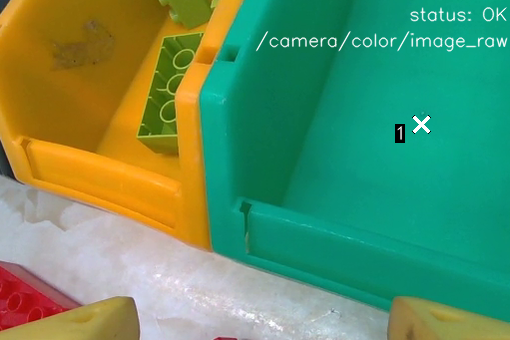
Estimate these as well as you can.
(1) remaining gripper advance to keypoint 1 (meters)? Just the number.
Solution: 0.099
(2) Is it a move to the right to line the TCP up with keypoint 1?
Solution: Yes.
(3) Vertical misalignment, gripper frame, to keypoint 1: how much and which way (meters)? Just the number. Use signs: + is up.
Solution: +0.014
